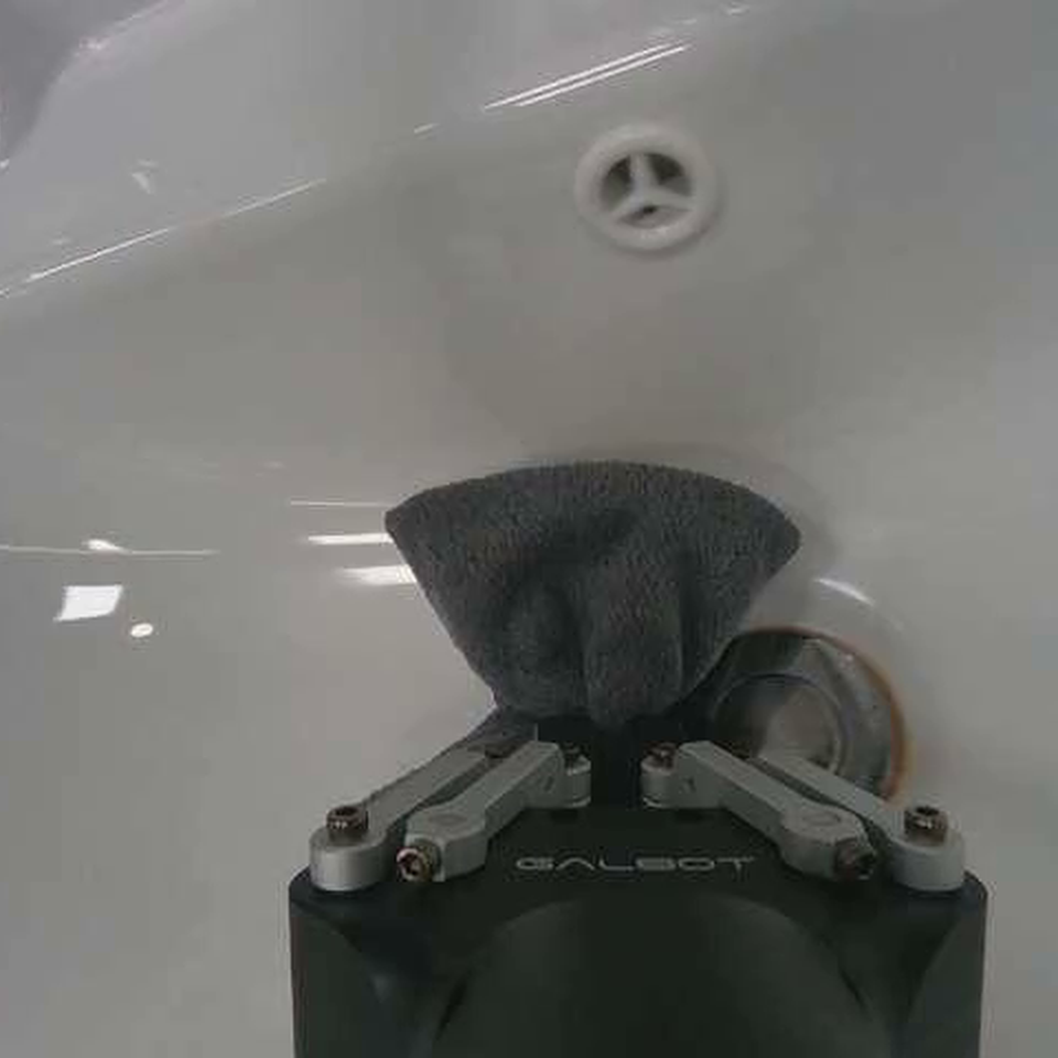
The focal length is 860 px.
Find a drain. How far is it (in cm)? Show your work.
Pixel: (644, 181)
Edge pixels: (576, 188), (717, 188)
Size in the image = 717 - 576 = 141 px
Physical size ≈ 2.9 cm
Depth = focal length · physical size / size in the image = 860 · 2.9 / 141 = 17.7 cm
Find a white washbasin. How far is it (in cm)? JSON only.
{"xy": [261, 276], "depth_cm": 20.0}
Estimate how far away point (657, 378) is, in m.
0.206
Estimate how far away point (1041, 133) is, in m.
0.158
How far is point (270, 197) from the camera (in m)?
0.190
